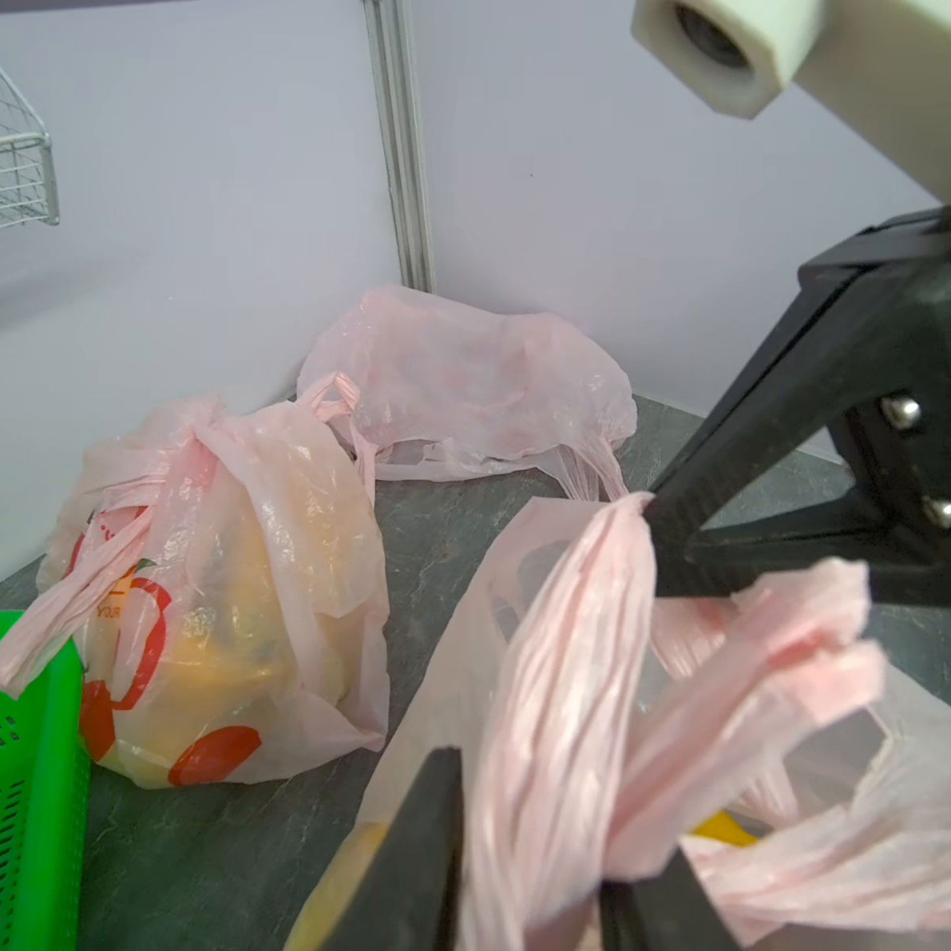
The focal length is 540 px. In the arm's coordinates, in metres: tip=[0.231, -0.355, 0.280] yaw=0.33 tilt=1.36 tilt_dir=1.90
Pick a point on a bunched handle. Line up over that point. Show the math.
Bunched handle: pixel (564, 663)
Spot straight below the gripper: (515, 776)
Offset right in the image ≈ 0.008 m
Offset up in the image ≈ 0.002 m
Image right, in the arm's axes = (cos(yaw), sin(yaw)) = (cos(0.33), sin(0.33)) = (0.946, 0.324)
Image up, in the arm's axes = (-sin(yaw), cos(yaw)) = (-0.324, 0.946)
Move = offset right × image right + offset up × image up = 0.008 × (0.946, 0.324) + 0.002 × (-0.324, 0.946) = (0.007, 0.004) m
New position = tip + move = (0.231, -0.355) + (0.007, 0.004) = (0.238, -0.351) m
Distance to move = √(0.007² + 0.004²) = 0.008 m
Lined up to begin with (within 0.02 m)? 0.008 < 0.02, so yes
